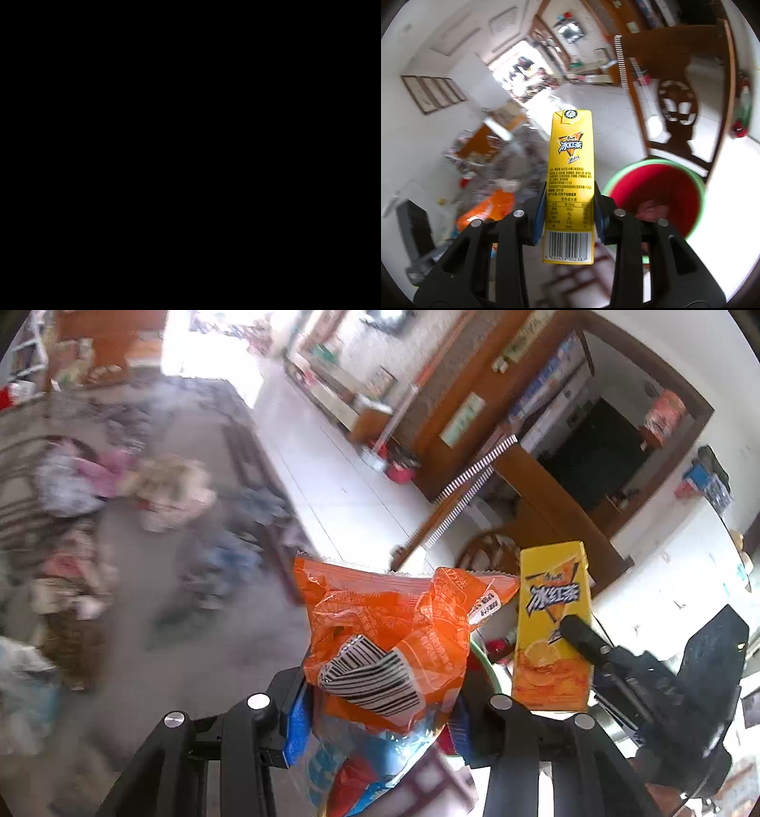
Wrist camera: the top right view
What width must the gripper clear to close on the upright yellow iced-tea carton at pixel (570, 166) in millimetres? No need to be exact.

35

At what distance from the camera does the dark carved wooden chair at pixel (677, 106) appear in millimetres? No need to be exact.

359

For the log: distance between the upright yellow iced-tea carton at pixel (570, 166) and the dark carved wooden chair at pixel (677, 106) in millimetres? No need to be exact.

450

